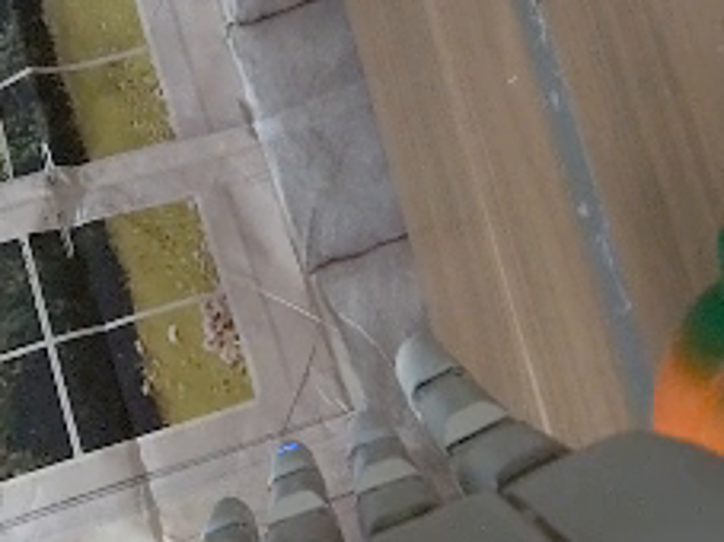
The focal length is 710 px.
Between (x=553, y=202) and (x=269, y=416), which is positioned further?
(x=269, y=416)

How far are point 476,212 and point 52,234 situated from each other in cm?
28.4

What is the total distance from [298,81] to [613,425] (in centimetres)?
35.7

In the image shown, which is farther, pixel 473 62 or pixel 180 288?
pixel 180 288

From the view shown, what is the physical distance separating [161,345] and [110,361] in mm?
36

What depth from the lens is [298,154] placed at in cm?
54.6

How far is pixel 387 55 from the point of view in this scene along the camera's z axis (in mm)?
480

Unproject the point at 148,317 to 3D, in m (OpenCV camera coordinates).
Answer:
(-0.149, 0.029, 0.473)

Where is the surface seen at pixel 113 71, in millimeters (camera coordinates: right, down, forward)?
(-191, -140, 534)

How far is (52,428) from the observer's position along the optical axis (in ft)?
1.413

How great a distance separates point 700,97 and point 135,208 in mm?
383

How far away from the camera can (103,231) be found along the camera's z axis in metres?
0.485

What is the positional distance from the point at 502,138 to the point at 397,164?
0.634 ft

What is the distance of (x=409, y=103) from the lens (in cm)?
45.9

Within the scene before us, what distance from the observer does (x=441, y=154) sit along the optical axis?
0.417m

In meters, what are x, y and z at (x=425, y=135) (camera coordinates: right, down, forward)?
(0.031, -0.069, 0.438)

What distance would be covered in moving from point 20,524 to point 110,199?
0.219 meters

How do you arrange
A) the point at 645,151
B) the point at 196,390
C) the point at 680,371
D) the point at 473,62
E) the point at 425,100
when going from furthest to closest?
the point at 196,390 → the point at 425,100 → the point at 473,62 → the point at 645,151 → the point at 680,371

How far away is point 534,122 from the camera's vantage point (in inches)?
11.69

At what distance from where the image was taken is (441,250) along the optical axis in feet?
1.513

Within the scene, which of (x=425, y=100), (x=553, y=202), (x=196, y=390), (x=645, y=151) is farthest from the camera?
(x=196, y=390)

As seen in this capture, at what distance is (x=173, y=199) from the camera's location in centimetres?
51.2

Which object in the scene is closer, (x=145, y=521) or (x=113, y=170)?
(x=145, y=521)
